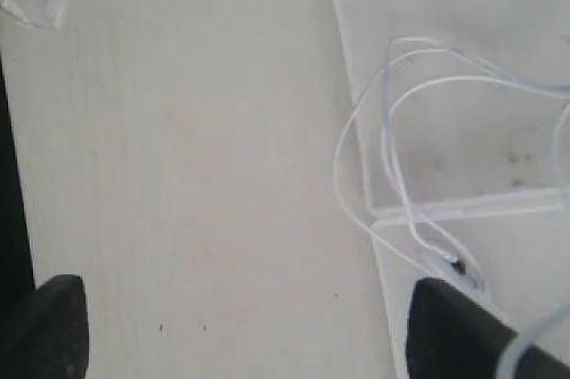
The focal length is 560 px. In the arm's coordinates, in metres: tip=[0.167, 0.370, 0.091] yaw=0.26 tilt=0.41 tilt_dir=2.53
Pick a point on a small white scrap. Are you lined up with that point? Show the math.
Small white scrap: pixel (38, 7)
Going straight down, the gripper lands at: (314, 231)
Gap right in the picture ≈ -0.129 m
Gap up in the picture ≈ 0.094 m
Picture right, in the arm's axes = (cos(yaw), sin(yaw)) = (cos(0.26), sin(0.26)) = (0.966, 0.257)
Picture up, in the arm's axes = (-sin(yaw), cos(yaw)) = (-0.257, 0.966)
Move = gap right × picture right + gap up × picture up = -0.129 × (0.966, 0.257) + 0.094 × (-0.257, 0.966) = (-0.149, 0.058) m
Target = tip + move = (0.167, 0.370) + (-0.149, 0.058) = (0.018, 0.428) m
Length of the move = √((-0.149)² + 0.058²) = 0.160 m
Lined up (within 0.02 m)? 0.160 ≥ 0.02, so no
